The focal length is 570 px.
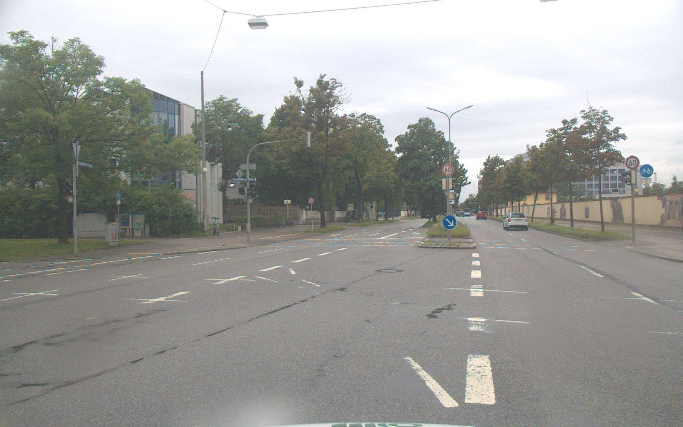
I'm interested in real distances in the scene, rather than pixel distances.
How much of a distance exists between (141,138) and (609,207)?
138 feet

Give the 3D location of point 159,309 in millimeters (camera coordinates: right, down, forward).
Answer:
(-3187, 1605, 9772)

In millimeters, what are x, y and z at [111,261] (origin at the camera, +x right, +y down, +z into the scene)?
(-9411, 1951, 22895)

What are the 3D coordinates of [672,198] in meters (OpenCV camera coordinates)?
(21.14, -0.71, 37.25)

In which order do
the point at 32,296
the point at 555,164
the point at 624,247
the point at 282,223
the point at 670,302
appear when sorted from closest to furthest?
the point at 670,302 < the point at 32,296 < the point at 624,247 < the point at 555,164 < the point at 282,223

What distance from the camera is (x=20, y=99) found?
27.8 metres

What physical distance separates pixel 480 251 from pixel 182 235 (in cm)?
2435

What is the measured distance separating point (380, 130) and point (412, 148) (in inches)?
462

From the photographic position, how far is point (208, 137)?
4937 cm

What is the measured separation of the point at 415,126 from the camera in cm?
6176

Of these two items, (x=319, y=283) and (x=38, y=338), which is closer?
(x=38, y=338)

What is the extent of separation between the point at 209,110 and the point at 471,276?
135 ft

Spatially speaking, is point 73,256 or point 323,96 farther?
point 323,96

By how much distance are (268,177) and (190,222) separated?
29.8 metres

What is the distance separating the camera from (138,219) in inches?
1573

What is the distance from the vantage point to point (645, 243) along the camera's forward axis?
1004 inches

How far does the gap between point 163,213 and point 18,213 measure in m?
10.5

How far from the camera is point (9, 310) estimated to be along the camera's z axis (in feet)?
33.3

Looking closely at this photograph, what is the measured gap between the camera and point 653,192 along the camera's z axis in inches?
1605

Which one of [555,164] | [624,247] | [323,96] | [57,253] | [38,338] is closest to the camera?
[38,338]

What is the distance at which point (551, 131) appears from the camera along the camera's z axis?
3991 cm

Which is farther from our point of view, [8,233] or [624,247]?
[8,233]

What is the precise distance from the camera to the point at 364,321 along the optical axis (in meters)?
8.21
